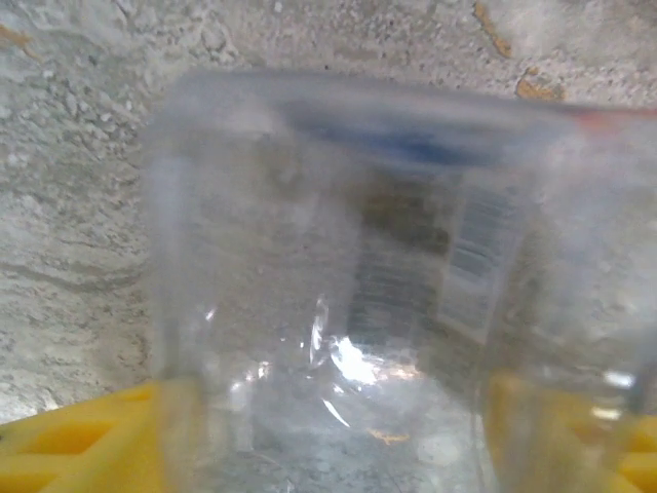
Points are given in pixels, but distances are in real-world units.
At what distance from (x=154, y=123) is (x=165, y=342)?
4.6cm

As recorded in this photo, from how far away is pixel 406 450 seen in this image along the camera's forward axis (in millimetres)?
98

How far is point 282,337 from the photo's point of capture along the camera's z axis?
87 mm

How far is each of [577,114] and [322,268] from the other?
55 millimetres

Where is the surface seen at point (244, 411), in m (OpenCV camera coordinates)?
(-0.021, 0.039, 0.094)

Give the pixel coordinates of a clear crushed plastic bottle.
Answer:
(359, 267)

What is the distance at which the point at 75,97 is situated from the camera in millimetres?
71

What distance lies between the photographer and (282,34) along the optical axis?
0.221 ft

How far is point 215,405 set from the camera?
3.69 inches

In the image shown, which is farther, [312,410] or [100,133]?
[312,410]

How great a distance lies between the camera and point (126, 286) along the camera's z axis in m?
0.084

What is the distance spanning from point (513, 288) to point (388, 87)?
46 mm

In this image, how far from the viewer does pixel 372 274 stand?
82mm

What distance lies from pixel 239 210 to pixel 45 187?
0.123 ft

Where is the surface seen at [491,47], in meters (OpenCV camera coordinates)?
(0.027, -0.034, 0.068)

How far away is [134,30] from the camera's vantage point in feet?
0.221

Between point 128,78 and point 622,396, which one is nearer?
point 128,78

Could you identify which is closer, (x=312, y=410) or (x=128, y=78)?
(x=128, y=78)
